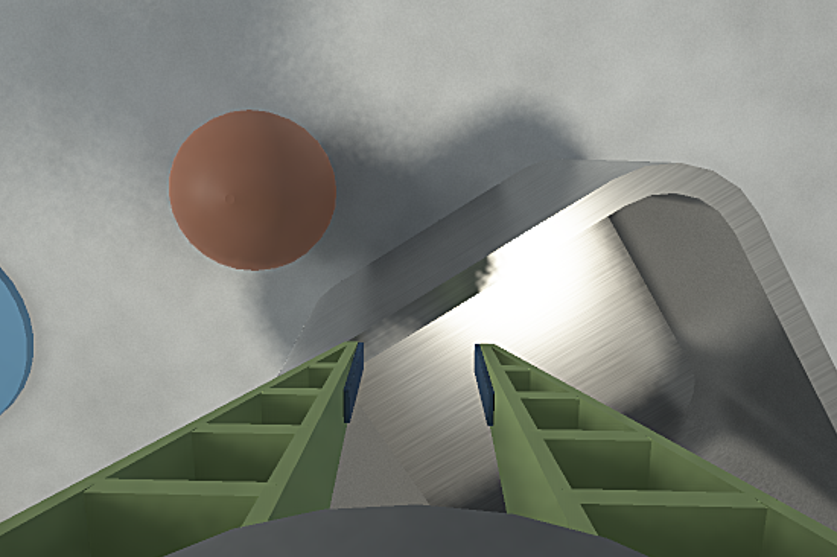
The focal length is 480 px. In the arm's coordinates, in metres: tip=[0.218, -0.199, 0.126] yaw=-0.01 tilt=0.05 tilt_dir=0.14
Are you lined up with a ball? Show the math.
Ball: pixel (251, 190)
Where the gripper would land: (408, 271)
Offset right in the picture ≈ -0.048 m
Offset up in the picture ≈ 0.039 m
Picture right, in the arm's axes = (cos(yaw), sin(yaw)) = (cos(-0.01), sin(-0.01)) = (1.000, -0.010)
Picture up, in the arm's axes = (-sin(yaw), cos(yaw)) = (0.010, 1.000)
Move = offset right × picture right + offset up × picture up = -0.048 × (1.000, -0.010) + 0.039 × (0.010, 1.000) = (-0.048, 0.039) m
New position = tip + move = (0.218, -0.199) + (-0.048, 0.039) = (0.170, -0.160) m
Distance to move = √((-0.048)² + 0.039²) = 0.062 m
Lined up (within 0.02 m)? 0.062 ≥ 0.02, so no
